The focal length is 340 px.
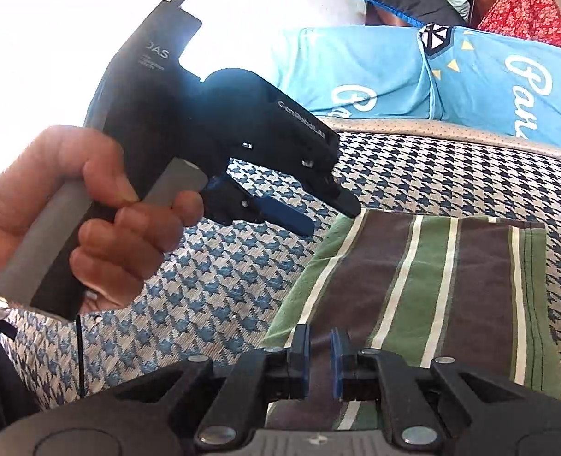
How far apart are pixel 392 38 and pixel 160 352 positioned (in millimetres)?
550

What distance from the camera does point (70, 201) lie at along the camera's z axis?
0.135m

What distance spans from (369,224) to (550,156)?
15.06 inches

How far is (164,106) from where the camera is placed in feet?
0.519

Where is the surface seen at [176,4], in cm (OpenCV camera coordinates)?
(-6.0, -12.4, 15.5)

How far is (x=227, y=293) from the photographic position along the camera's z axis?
27.3 cm

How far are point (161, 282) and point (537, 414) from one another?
0.296m

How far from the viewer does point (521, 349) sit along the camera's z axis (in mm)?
146

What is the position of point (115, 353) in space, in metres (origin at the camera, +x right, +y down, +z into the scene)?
(-0.130, 0.094, 0.232)

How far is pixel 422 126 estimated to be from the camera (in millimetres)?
486

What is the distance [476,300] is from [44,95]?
3.384 feet

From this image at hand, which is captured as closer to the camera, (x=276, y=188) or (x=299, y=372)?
(x=299, y=372)

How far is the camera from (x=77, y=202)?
0.136 metres

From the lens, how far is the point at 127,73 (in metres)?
0.142

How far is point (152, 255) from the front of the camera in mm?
152

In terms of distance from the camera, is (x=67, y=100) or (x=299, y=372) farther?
(x=67, y=100)

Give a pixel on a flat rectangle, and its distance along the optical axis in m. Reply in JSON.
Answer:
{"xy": [445, 284], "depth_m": 0.198}

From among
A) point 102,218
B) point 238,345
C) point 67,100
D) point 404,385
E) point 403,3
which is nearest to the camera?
point 404,385
